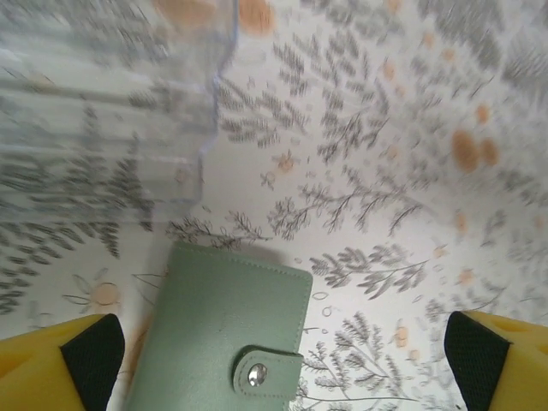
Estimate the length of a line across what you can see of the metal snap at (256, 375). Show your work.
Physical span ≈ 1.0 cm
Edge pixels: (248, 383), (265, 367)
Span in the image = √((265 − 248)² + (383 − 367)²) = 23 px
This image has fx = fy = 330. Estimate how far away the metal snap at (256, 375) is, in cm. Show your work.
Distance = focal length × physical span / span in the image = 330 × 1.0 / 23 = 14.3 cm
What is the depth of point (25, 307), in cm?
13.6
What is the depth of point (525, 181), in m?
0.35
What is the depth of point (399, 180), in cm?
25.4
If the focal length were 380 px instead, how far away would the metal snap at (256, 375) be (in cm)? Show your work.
Distance = focal length × physical span / span in the image = 380 × 1.0 / 23 = 16.5 cm
